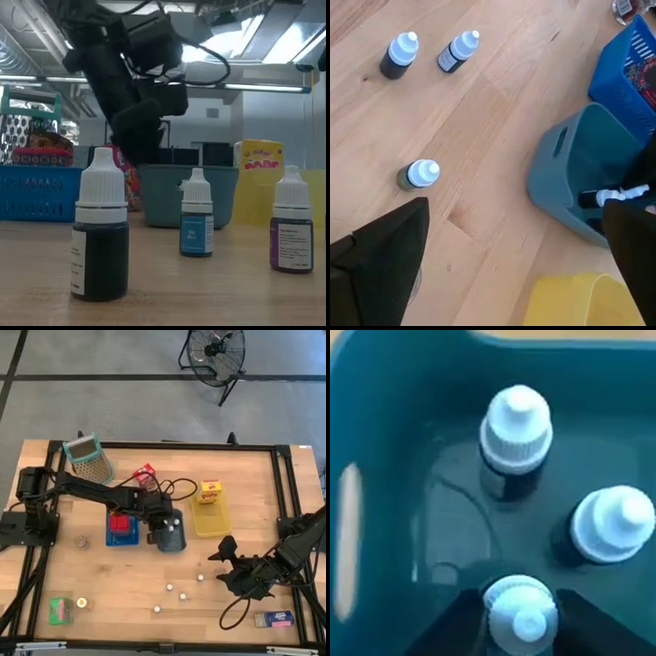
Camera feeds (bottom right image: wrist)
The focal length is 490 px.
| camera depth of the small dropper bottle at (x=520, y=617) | 9.4 centimeters. |
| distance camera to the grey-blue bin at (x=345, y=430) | 10.3 centimeters. |
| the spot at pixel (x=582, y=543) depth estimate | 11.8 centimeters. |
